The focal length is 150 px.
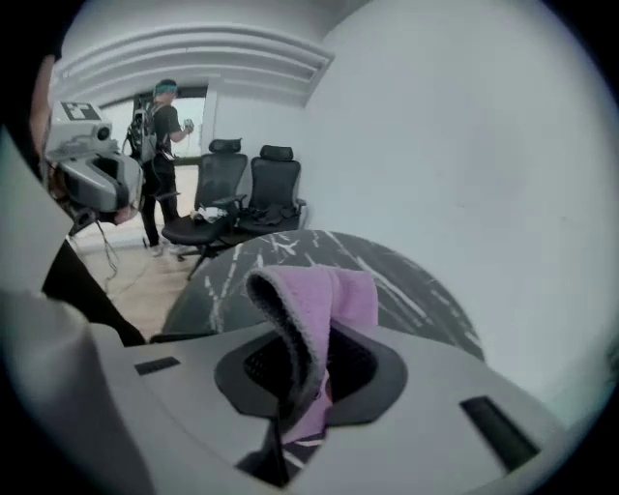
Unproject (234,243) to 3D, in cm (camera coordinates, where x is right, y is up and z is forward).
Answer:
(-68.1, 2.4, 118.3)

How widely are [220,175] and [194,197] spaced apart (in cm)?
33.3

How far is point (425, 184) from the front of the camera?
488mm

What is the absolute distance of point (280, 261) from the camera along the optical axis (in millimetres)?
396

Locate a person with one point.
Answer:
[160,145]

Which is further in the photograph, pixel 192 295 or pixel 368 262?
pixel 368 262

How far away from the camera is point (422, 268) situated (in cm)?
51.0

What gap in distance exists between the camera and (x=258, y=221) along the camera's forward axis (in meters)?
1.13

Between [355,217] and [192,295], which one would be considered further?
[355,217]

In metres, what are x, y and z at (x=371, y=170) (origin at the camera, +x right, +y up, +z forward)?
(0.318, 0.406, 0.707)

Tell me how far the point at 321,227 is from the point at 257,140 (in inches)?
43.24

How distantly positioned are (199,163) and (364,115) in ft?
4.51

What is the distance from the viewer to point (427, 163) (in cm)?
45.9

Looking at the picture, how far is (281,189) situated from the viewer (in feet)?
4.47

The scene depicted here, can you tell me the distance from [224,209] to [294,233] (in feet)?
3.11

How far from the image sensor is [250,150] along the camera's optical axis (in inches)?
48.93

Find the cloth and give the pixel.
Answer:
[324,296]

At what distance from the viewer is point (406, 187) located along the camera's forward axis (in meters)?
0.56
